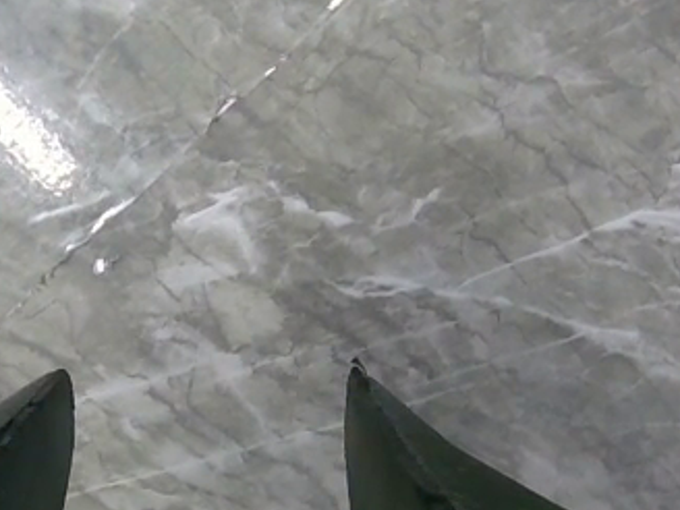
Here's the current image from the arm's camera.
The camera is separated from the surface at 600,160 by 22 centimeters.
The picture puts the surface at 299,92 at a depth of 21 centimeters.
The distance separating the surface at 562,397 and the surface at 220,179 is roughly 11 centimeters.
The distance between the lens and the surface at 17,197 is 22 centimeters.
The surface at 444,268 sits 22 centimeters from the camera.
